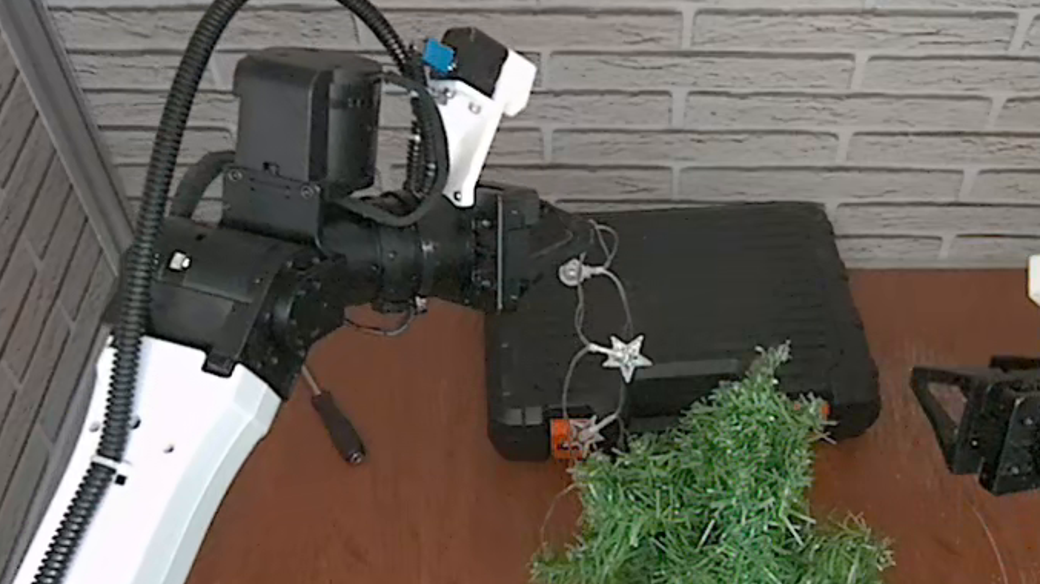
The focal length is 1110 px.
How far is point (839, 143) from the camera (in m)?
1.15
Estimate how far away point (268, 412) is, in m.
0.49
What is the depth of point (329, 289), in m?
0.50
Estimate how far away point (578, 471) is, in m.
0.73
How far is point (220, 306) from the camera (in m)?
0.47
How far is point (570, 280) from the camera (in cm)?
72.8
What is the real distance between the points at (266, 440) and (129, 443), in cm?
6.6
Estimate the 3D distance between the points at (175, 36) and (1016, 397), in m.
0.84
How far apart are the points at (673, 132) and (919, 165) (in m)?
0.26
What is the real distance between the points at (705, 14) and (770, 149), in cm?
17.3
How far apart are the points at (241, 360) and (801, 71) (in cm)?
76.8
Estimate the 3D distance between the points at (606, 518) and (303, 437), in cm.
50.3
